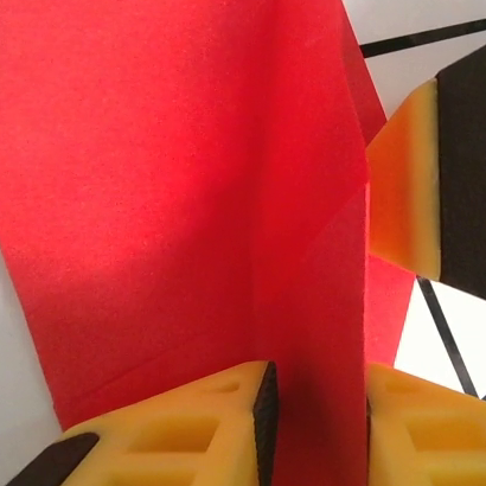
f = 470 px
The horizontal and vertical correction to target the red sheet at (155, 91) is 1 inch to the left and 2 inches up.
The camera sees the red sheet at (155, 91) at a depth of 4 inches.
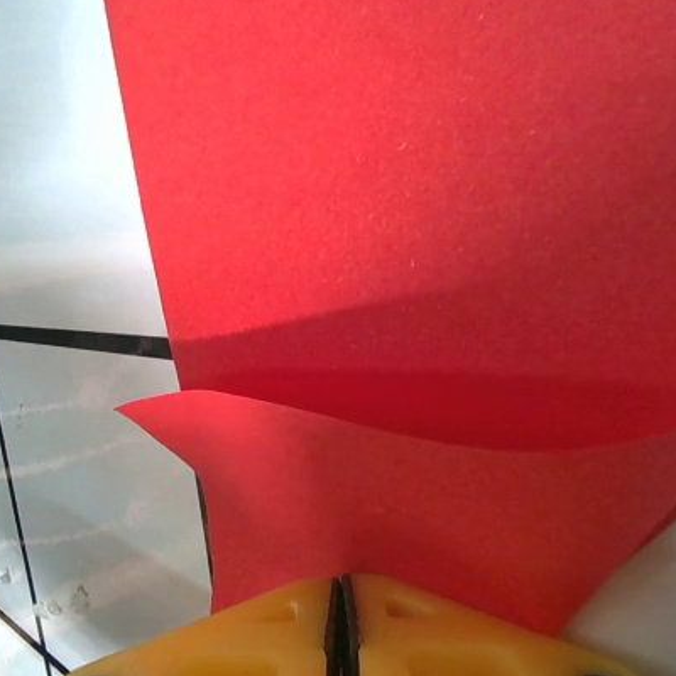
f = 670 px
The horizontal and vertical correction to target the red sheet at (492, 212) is 1 inch to the right and 2 inches up.
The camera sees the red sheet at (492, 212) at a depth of 3 inches.
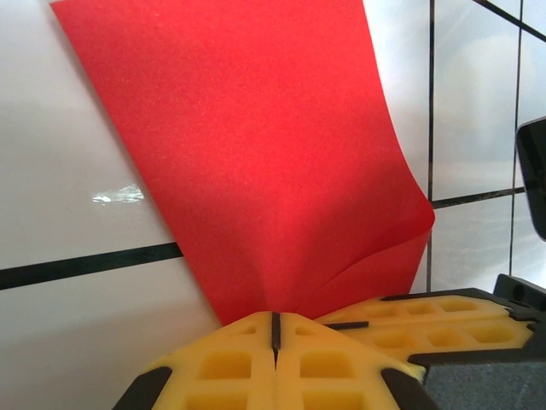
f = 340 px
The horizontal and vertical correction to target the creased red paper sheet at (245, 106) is 0 inches to the left and 2 inches up.
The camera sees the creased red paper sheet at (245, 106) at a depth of 4 inches.
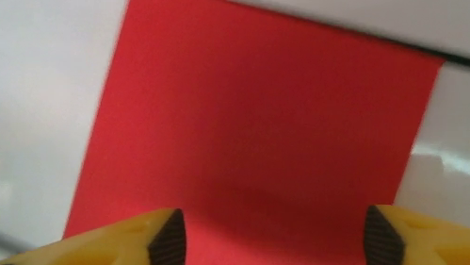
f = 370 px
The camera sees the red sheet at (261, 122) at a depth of 4 inches.
